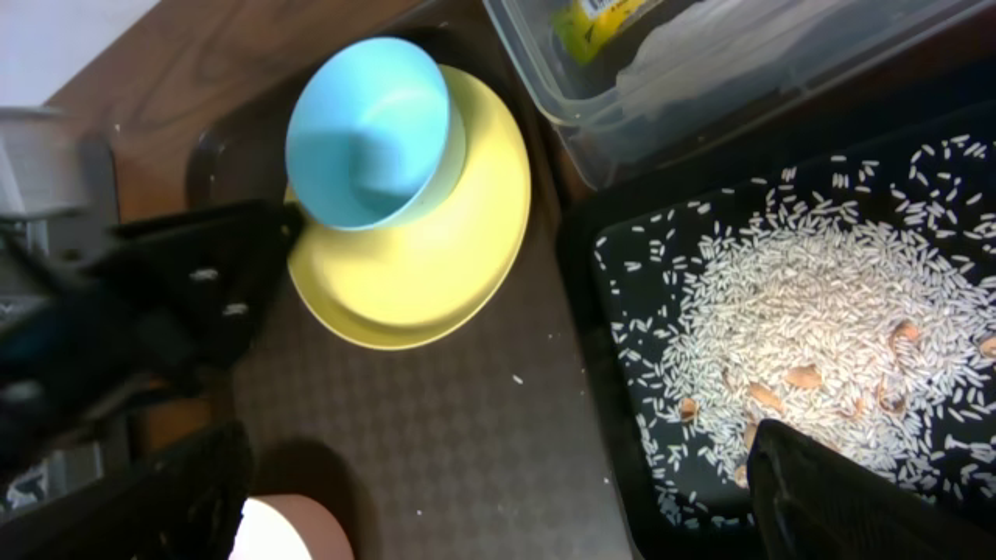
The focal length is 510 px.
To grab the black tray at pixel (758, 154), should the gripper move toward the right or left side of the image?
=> right
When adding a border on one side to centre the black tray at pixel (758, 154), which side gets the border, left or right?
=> right
